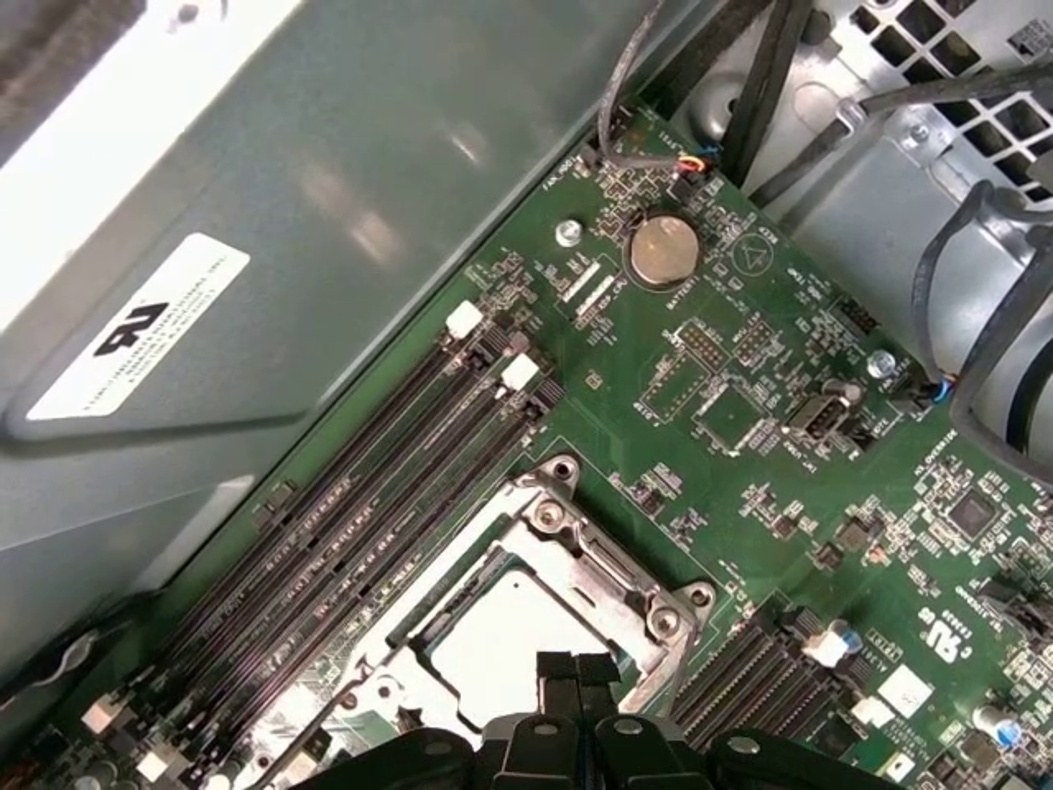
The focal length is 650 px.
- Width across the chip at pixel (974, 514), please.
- 12 millimetres
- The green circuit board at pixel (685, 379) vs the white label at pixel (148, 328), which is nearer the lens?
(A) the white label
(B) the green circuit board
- (A)
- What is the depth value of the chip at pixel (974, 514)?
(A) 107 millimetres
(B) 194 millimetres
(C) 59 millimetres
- (B)
